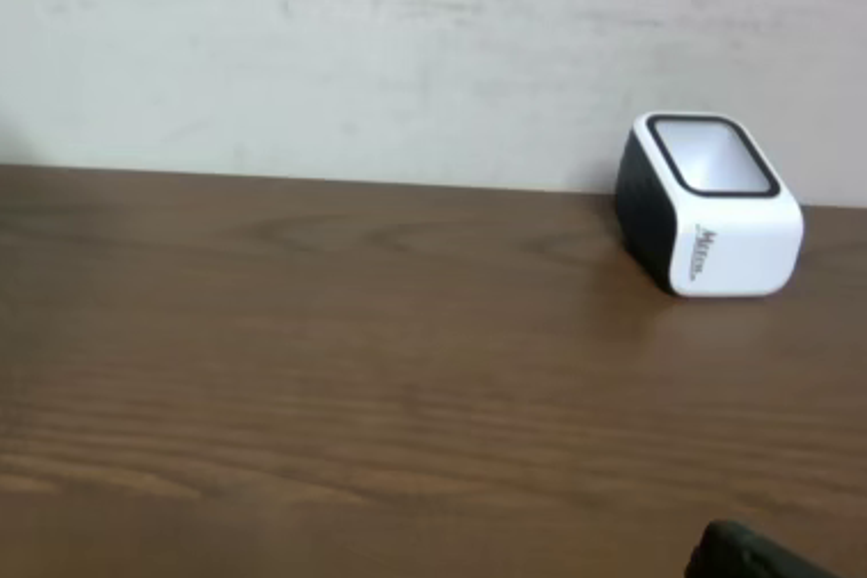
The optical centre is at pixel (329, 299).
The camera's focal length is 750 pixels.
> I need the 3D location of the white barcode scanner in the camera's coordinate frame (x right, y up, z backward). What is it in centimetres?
[23.2, 5.2, -45.5]
